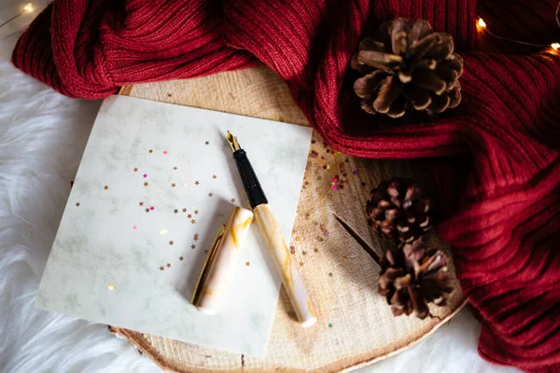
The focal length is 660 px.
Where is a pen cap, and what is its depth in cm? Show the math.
Location: (221, 261)
Endpoints: (201, 310), (243, 209)
Size in pixels = sqrt((243 - 201)**2 + (310 - 209)**2) = 109 px
Actual size ~ 6.5 cm
Distance = focal length * actual size / size in pixels = 660 * 6.5 / 109 = 39.4 cm
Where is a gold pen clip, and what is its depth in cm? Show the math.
Location: (207, 266)
Endpoints: (193, 304), (223, 224)
Size in pixels = sqrt((223 - 193)**2 + (304 - 224)**2) = 85 px
Actual size ~ 5.1 cm
Distance = focal length * actual size / size in pixels = 660 * 5.1 / 85 = 39.6 cm
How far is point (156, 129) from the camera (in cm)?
41.9
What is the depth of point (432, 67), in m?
0.358
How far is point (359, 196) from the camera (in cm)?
40.8
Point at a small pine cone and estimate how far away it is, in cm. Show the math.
Location: (407, 69)
Endpoints: (352, 67), (462, 70)
Size in pixels = sqrt((462 - 352)**2 + (70 - 67)**2) = 110 px
Actual size ~ 6.1 cm
Distance = focal length * actual size / size in pixels = 660 * 6.1 / 110 = 36.6 cm
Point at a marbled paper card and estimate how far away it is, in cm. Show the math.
Location: (170, 223)
Endpoints: (97, 320), (250, 118)
Size in pixels = sqrt((250 - 97)**2 + (320 - 118)**2) = 253 px
Actual size ~ 15.6 cm
Distance = focal length * actual size / size in pixels = 660 * 15.6 / 253 = 40.7 cm
